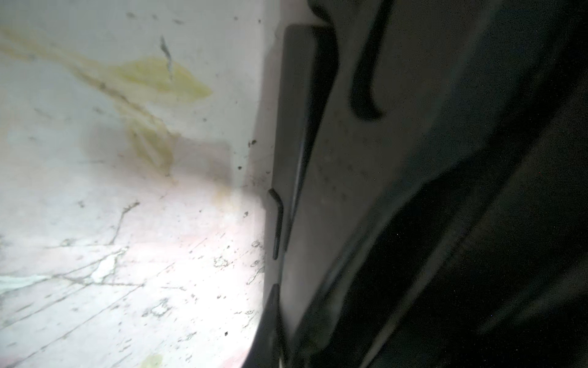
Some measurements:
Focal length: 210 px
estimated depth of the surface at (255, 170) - 11.0 cm
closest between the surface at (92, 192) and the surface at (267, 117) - the surface at (92, 192)
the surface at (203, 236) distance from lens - 10.9 cm
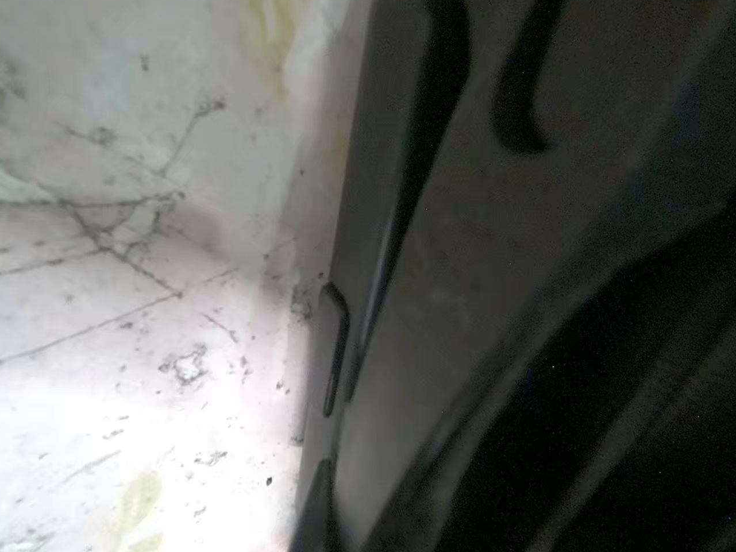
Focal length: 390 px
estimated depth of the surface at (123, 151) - 7.2 cm
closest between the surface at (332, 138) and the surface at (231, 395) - the surface at (332, 138)
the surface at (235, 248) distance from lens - 9.7 cm
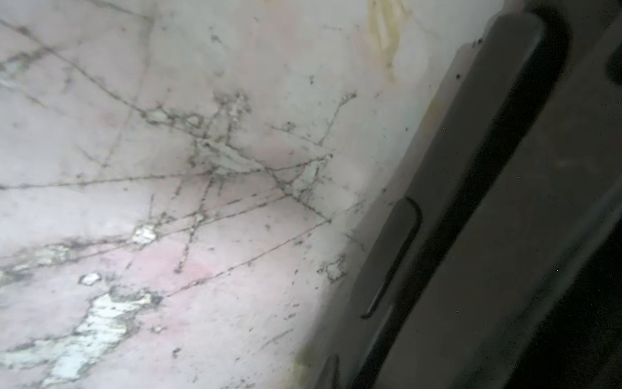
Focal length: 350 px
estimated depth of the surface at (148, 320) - 12.1 cm
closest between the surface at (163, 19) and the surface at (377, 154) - the surface at (163, 19)
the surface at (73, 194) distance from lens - 9.7 cm
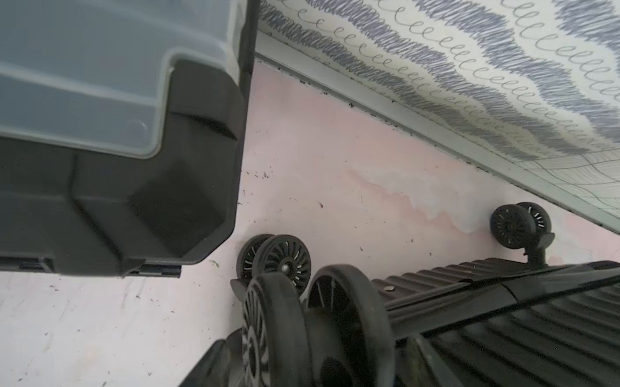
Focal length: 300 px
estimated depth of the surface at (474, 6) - 20.5 cm
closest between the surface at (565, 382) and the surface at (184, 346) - the surface at (565, 382)
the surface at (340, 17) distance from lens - 24.5 cm
